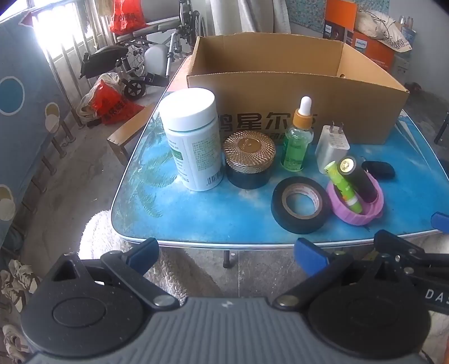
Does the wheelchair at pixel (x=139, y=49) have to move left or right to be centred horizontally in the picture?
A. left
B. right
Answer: B
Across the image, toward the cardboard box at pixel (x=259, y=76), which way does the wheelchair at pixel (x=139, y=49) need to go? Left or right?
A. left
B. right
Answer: B
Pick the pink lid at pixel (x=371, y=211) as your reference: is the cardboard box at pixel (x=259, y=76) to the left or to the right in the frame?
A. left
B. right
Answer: A
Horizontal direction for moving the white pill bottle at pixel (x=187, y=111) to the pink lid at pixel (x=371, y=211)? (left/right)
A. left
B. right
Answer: B
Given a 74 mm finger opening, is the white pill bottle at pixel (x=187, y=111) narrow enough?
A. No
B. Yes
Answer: B
